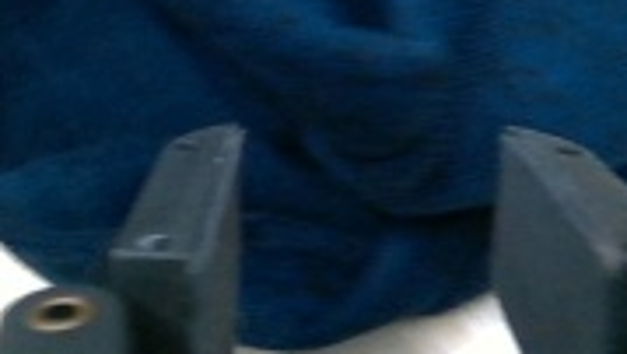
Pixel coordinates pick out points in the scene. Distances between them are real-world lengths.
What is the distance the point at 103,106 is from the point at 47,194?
0.027 metres

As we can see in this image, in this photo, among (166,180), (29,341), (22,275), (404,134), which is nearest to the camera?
(29,341)

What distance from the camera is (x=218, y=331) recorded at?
0.083m

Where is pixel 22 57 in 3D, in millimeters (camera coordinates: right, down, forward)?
(-82, -34, 212)

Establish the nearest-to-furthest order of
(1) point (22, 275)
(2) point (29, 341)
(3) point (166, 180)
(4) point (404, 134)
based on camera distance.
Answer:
(2) point (29, 341), (3) point (166, 180), (4) point (404, 134), (1) point (22, 275)

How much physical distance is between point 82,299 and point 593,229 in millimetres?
50

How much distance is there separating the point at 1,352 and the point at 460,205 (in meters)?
0.121

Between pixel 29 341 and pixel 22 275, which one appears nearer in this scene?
pixel 29 341

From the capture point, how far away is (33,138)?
19.9 cm

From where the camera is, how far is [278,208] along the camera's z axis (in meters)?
0.178

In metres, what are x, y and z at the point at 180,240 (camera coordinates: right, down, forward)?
(-0.013, 0.006, 0.075)

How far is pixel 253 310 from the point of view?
0.556 ft

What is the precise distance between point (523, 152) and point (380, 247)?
82 millimetres

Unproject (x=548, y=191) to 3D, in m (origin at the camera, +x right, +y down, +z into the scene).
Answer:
(0.026, 0.001, 0.085)

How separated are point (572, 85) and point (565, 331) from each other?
0.342ft

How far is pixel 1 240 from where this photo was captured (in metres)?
0.185

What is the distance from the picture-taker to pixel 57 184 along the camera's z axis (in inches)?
7.34

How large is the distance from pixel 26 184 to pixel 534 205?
13.9cm

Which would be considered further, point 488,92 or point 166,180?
point 488,92

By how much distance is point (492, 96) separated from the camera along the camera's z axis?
17.1cm

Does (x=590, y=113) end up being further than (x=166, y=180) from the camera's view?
Yes

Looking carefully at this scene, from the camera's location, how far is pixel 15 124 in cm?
20.3

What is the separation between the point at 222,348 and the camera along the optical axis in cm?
8.5
